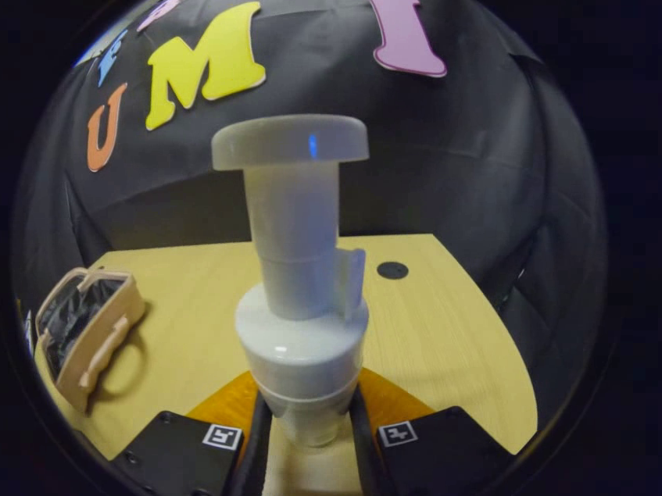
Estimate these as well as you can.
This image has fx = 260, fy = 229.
Q1. Along the viewing direction, how far away is the white pump bottle at (300, 296)? (in cm) No need to be exact.
A1. 7

Q2. Please compute the straight-line distance between the white pump bottle at (300, 296) and point (279, 81). (in cm) No need to be exact.
A2. 59

Q3. Checking: how far is point (161, 432) from my camera right now? (in cm) No need to be exact.
A3. 5

